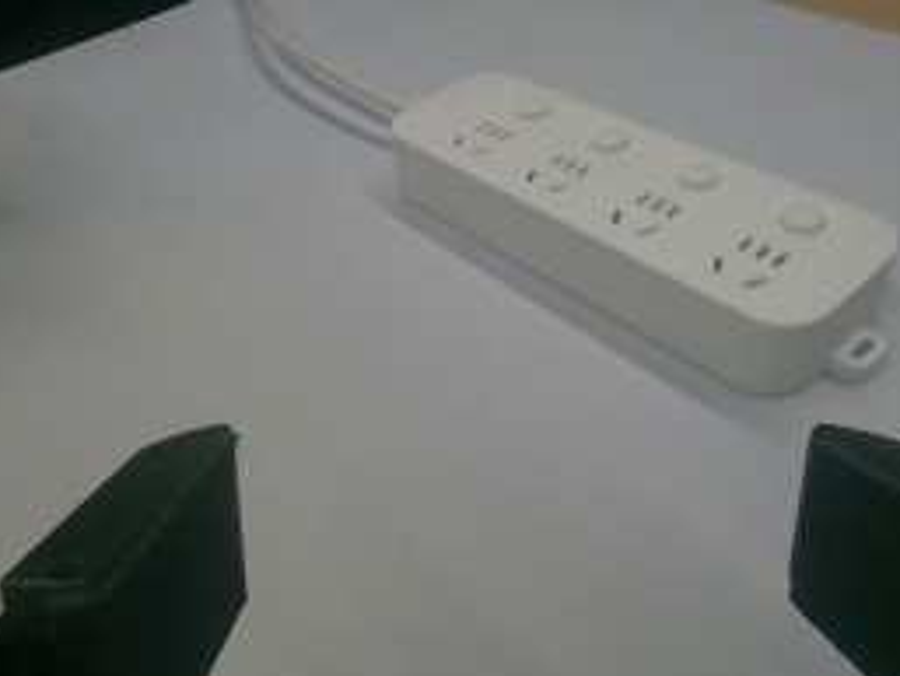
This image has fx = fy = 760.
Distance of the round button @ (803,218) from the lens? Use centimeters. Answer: Roughly 24.4 cm from the viewpoint.
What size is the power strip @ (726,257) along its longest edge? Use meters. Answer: It's 0.194 m long.
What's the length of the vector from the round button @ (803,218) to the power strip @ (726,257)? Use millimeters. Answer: It's about 30 mm.
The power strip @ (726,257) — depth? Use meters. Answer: I'd say 0.241 m.
